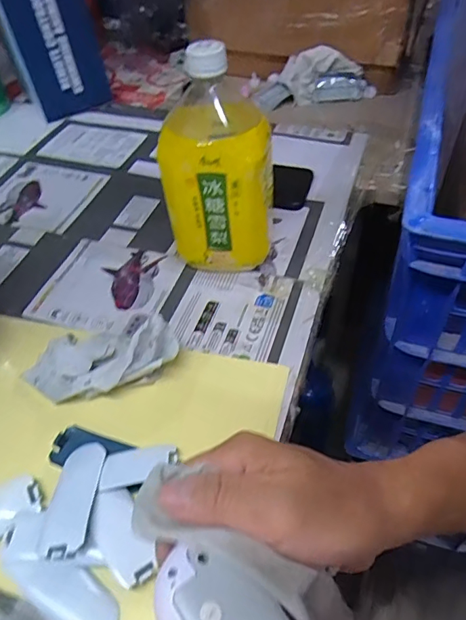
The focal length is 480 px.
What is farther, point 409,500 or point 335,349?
point 335,349

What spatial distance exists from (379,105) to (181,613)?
0.706 meters

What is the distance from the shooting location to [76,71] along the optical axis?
69.0cm

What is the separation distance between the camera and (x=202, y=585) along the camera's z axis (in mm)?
222

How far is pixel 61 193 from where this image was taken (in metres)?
0.600

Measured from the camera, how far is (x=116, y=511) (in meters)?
0.324

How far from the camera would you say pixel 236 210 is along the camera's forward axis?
0.424m

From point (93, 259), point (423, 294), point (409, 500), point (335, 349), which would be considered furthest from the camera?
point (335, 349)

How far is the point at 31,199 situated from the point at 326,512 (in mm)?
521

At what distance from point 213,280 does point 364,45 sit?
0.471 m

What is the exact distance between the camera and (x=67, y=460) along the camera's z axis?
358mm

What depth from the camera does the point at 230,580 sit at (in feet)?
0.733

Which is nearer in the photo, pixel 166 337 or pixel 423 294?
pixel 166 337

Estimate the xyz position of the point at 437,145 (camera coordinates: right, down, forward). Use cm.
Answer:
(19.7, -15.9, 46.4)

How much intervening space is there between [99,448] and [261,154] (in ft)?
0.868

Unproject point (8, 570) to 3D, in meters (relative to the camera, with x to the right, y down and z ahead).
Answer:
(-0.141, 0.164, 0.304)

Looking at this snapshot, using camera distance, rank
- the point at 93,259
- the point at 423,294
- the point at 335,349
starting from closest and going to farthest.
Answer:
1. the point at 423,294
2. the point at 93,259
3. the point at 335,349

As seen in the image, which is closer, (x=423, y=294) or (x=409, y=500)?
(x=409, y=500)

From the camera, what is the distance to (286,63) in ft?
2.389

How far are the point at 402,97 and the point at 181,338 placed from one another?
56.1 centimetres

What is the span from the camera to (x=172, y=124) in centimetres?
43.4

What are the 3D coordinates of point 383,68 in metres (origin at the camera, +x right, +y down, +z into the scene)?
(0.219, -0.353, 0.702)

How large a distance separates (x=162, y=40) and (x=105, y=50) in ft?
0.340
